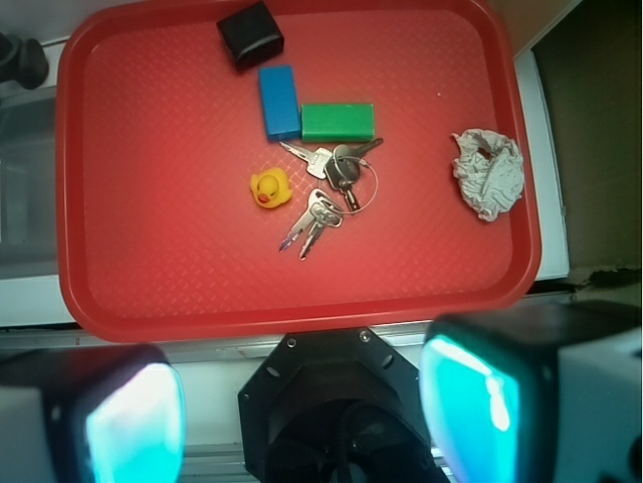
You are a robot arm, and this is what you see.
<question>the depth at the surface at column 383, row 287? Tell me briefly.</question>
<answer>29.0 cm, roughly.</answer>
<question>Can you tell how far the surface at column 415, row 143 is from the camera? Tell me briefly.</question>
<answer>Estimated at 29.7 cm.</answer>
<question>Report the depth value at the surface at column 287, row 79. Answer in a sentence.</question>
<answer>It's about 29.0 cm away.</answer>
